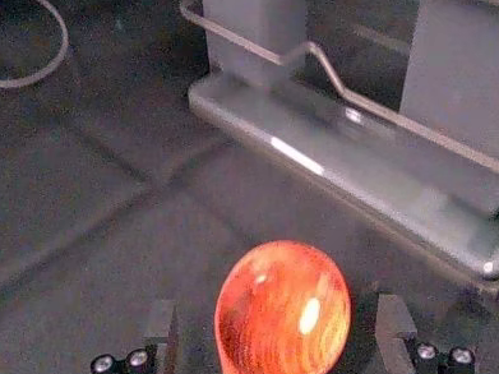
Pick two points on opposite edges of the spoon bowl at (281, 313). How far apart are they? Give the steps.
Real size ~ 6.0 cm
Edge pixels: (215, 336), (351, 322)
Size in the image = sqrt((351 - 215)**2 + (336 - 322)**2) = 137 px
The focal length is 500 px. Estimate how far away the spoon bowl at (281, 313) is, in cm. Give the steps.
Distance from the camera = focal length * real size / size in the image = 500 * 6.0 / 137 = 21.9 cm
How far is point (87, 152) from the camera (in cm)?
35.5
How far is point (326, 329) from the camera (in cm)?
22.3
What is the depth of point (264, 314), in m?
0.231
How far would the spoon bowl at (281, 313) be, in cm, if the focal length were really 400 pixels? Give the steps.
Distance from the camera = focal length * real size / size in the image = 400 * 6.0 / 137 = 17.5 cm
